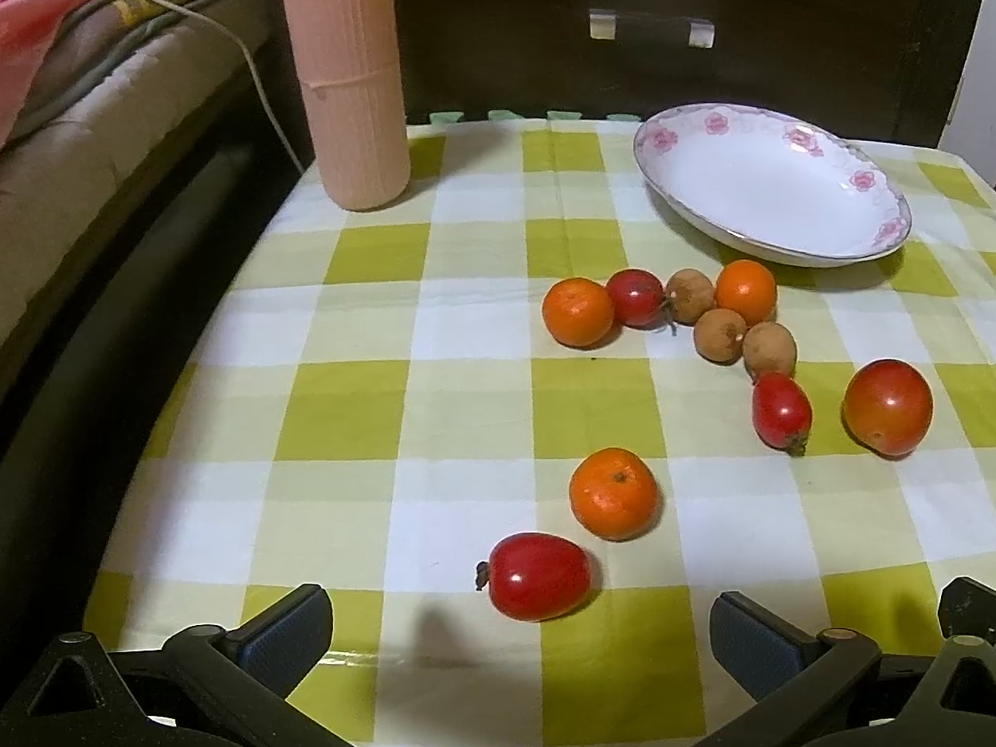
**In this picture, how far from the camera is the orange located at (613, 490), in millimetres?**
205 mm

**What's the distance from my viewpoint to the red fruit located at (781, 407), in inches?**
9.1 in

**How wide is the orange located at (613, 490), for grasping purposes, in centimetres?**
3.3 cm

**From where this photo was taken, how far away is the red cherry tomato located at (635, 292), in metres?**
0.267 m

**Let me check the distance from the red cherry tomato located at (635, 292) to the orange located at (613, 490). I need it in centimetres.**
11.0 cm

